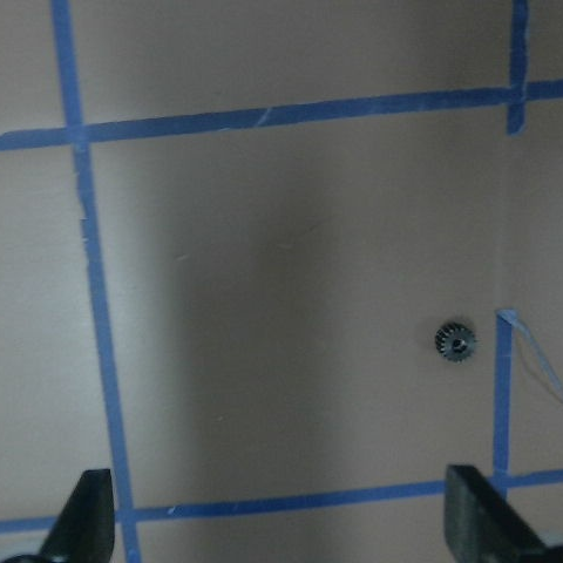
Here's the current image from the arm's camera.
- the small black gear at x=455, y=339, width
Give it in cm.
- 2.3 cm.
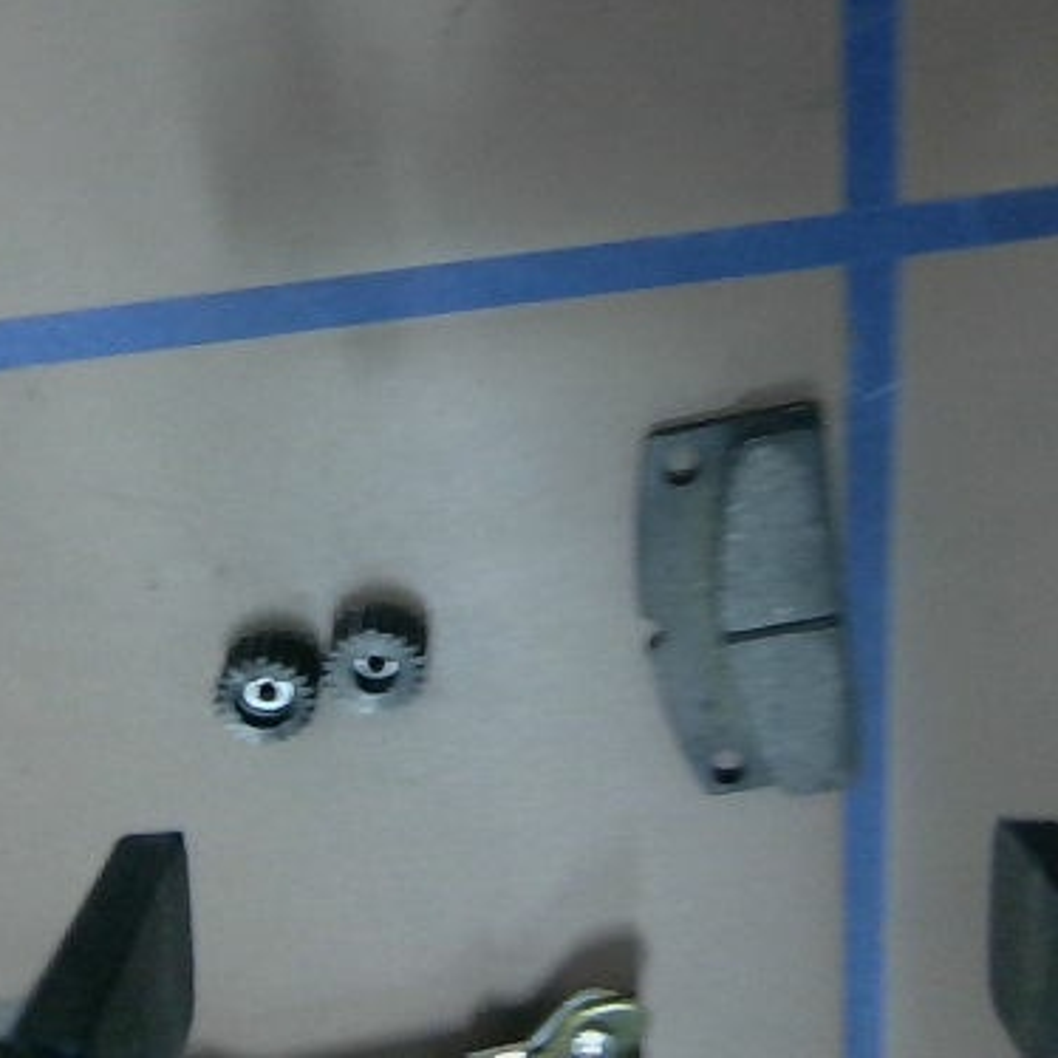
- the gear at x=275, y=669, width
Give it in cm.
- 2.0 cm.
